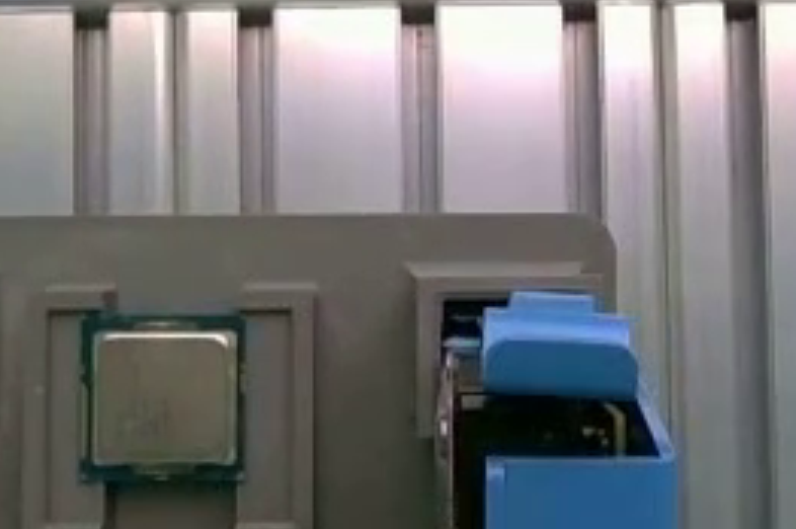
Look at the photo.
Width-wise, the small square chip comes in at 3 centimeters.
